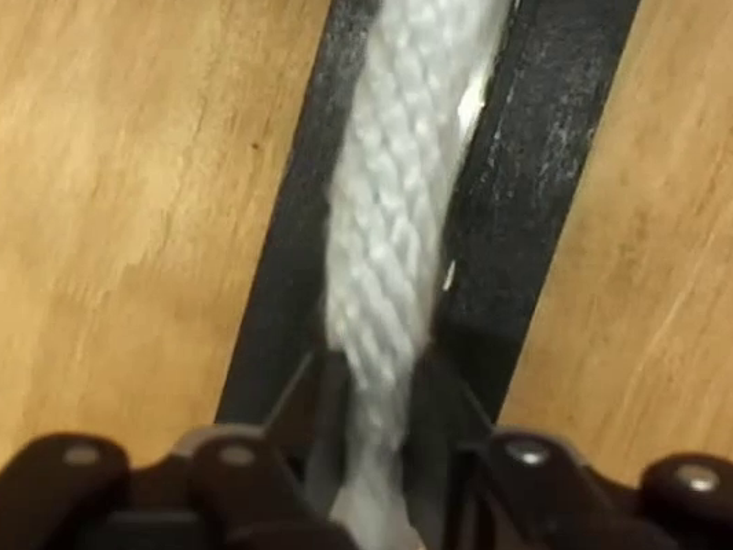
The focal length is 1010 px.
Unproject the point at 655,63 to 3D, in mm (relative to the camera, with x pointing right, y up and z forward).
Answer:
(78, 58, 301)

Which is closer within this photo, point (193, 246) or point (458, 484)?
point (458, 484)

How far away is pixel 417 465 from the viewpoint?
0.16 m

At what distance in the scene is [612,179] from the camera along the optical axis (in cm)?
30.6

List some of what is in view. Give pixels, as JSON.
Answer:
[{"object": "rope", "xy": [405, 139]}]

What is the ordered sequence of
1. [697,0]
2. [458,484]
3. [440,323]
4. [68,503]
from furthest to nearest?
[697,0]
[440,323]
[458,484]
[68,503]

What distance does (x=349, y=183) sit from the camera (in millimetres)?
167

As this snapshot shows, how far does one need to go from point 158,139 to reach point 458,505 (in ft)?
0.65

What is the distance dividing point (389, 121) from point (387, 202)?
1.3cm

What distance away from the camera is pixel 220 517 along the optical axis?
111 mm

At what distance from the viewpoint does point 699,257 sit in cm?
30.8

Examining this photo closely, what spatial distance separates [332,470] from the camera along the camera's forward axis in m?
0.12

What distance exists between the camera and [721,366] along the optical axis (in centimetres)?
31.1

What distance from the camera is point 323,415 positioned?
0.15 m

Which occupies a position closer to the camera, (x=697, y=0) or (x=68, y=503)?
(x=68, y=503)

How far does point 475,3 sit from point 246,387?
123 mm

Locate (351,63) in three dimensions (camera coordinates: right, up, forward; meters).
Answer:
(-0.004, 0.050, 0.245)

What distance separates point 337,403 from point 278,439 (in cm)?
1.5
